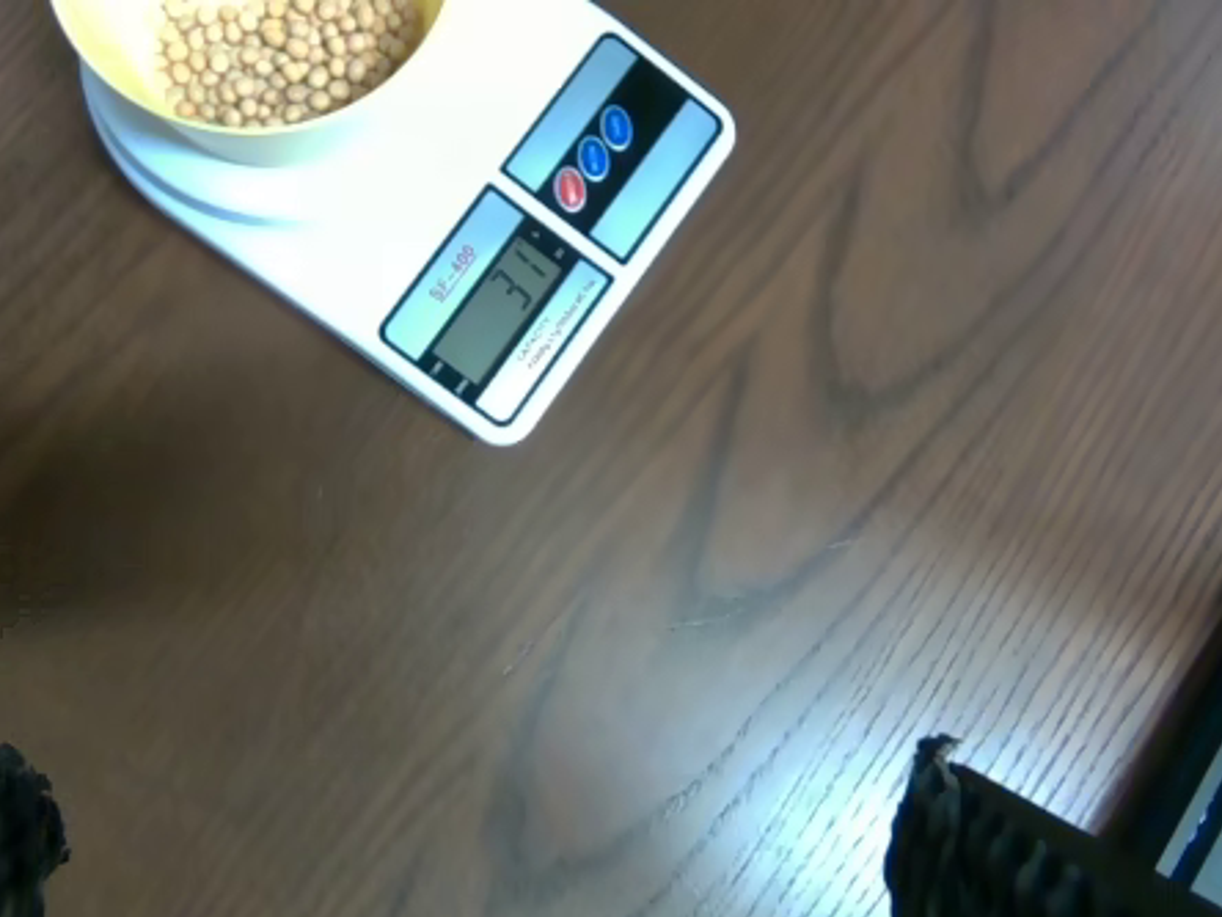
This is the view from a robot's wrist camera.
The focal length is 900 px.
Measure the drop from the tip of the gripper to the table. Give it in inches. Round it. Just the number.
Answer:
9
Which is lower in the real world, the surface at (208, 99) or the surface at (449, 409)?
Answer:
surface at (449, 409)
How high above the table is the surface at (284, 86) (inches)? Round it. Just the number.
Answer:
2
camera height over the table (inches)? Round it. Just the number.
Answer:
13
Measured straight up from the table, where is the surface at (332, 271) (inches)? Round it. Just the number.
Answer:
1
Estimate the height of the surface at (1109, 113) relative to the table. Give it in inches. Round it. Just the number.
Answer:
0
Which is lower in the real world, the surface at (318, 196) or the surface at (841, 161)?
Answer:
surface at (841, 161)
